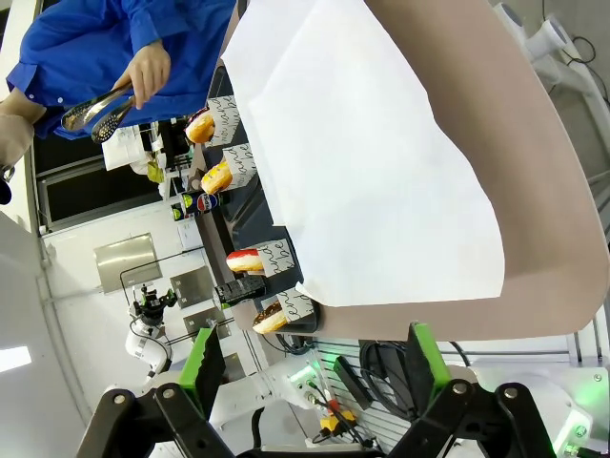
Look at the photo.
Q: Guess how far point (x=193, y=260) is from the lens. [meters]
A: 3.45 m
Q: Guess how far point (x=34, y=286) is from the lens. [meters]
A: 2.43 m
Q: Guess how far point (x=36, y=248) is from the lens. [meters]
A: 2.67 m
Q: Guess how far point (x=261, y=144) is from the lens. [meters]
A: 0.47 m
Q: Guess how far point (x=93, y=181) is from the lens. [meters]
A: 3.15 m
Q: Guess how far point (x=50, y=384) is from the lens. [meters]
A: 2.05 m
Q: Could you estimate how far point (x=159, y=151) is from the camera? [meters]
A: 2.61 m
